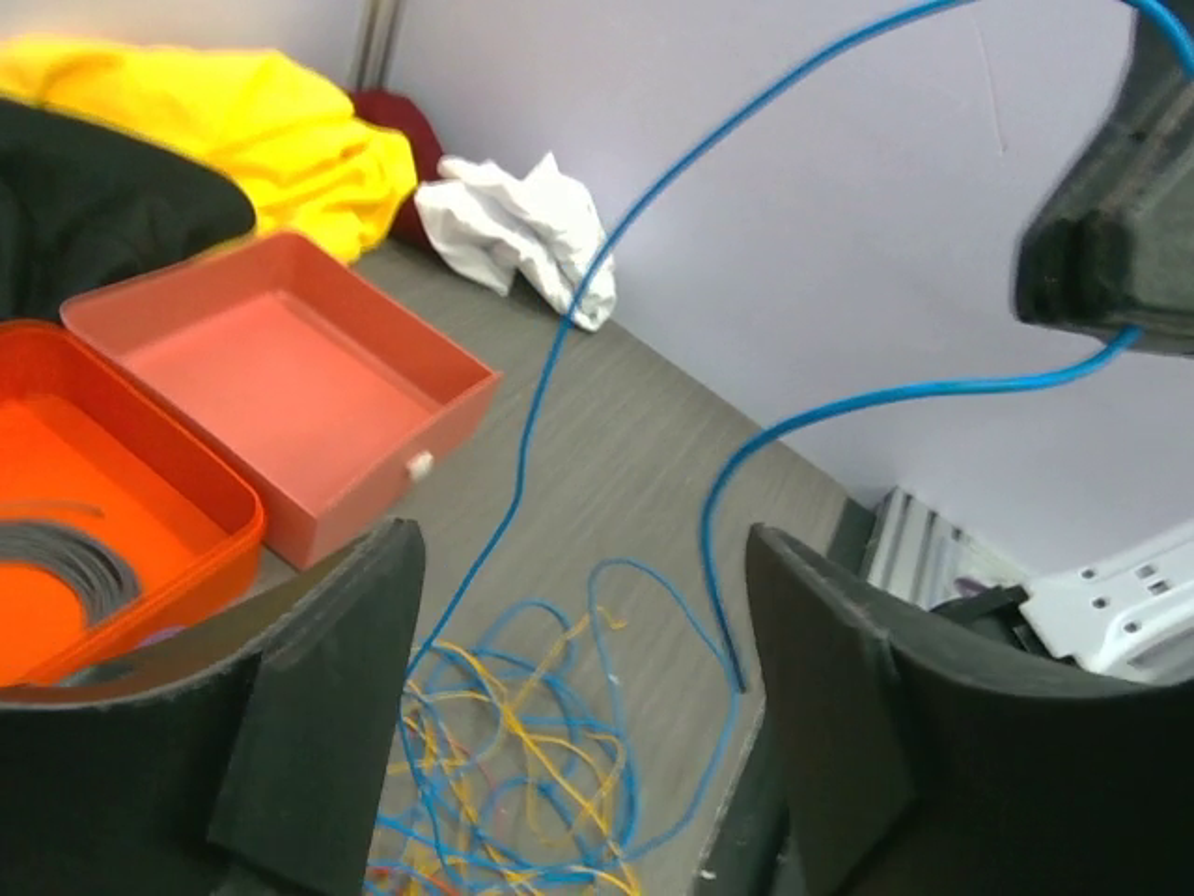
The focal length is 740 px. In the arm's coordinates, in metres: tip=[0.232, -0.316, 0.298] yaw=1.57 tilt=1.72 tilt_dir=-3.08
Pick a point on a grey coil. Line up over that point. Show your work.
Grey coil: at (64, 551)
Going straight down, the gripper lands: below the picture
Offset right in the picture ≈ -0.189 m
Offset up in the picture ≈ 0.149 m
Picture right, in the arm's axes = (cos(yaw), sin(yaw)) = (cos(1.57), sin(1.57)) = (0.001, 1.000)
Picture up, in the arm's axes = (-sin(yaw), cos(yaw)) = (-1.000, 0.001)
Move = offset right × picture right + offset up × picture up = -0.189 × (0.001, 1.000) + 0.149 × (-1.000, 0.001) = (-0.149, -0.189) m
Target = tip + move = (0.232, -0.316) + (-0.149, -0.189) = (0.083, -0.505) m
Distance to move = √((-0.149)² + (-0.189)²) = 0.241 m
Lined up before the move (within 0.02 m)? 0.241 ≥ 0.02, so no
